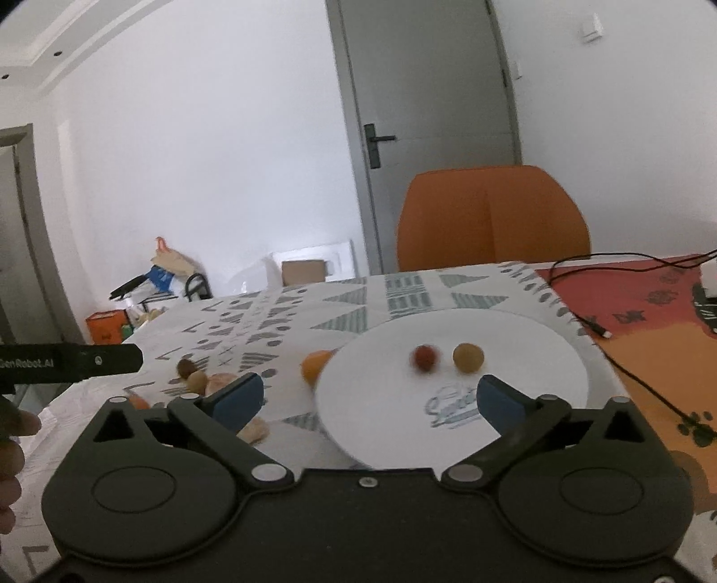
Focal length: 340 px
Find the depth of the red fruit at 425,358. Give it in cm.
~29.1 centimetres

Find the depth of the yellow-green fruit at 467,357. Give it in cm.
~28.2 centimetres

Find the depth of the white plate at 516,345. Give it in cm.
~28.0 centimetres

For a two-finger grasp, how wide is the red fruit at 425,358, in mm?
~25 millimetres

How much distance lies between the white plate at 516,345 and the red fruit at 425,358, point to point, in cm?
~8.4 centimetres

